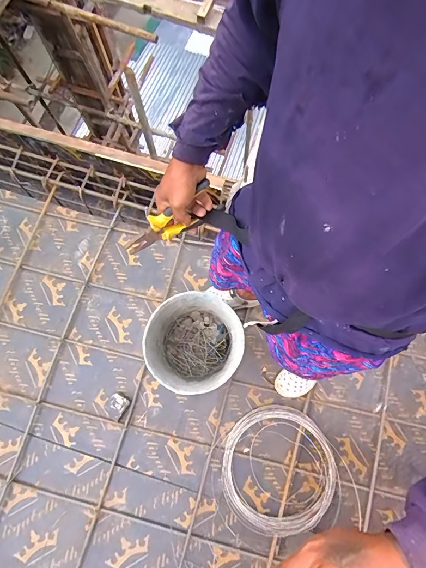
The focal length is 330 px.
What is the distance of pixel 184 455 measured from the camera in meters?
1.261

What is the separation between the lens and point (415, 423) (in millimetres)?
1303

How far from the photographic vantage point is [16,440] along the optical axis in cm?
124.5

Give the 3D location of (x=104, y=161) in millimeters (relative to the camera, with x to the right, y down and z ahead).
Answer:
(-484, -545, 1488)

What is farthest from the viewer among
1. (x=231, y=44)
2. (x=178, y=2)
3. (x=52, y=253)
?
(x=178, y=2)

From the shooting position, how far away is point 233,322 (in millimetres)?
1091

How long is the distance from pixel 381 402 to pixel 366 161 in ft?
4.397

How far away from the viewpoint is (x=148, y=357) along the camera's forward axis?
1.025 m

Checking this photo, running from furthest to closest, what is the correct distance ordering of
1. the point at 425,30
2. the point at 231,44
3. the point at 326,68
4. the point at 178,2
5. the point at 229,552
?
the point at 178,2
the point at 229,552
the point at 231,44
the point at 326,68
the point at 425,30

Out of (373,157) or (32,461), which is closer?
(373,157)

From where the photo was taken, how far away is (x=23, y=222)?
145.7cm

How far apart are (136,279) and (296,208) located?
1.178m

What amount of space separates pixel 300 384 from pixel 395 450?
1.447ft

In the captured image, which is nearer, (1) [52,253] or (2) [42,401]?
(2) [42,401]

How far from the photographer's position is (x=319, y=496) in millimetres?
1218

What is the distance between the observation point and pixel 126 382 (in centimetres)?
131.8

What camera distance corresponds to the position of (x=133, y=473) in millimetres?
1239

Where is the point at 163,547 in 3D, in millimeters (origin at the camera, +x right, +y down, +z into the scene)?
(-176, 939, 1193)

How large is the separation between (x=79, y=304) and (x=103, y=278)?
142 mm

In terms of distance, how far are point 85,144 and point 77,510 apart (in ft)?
4.762

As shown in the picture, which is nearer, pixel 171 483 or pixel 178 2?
pixel 171 483

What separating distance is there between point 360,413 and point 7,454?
1348 millimetres

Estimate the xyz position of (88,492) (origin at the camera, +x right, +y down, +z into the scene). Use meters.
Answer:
(-0.453, 0.759, 1.216)
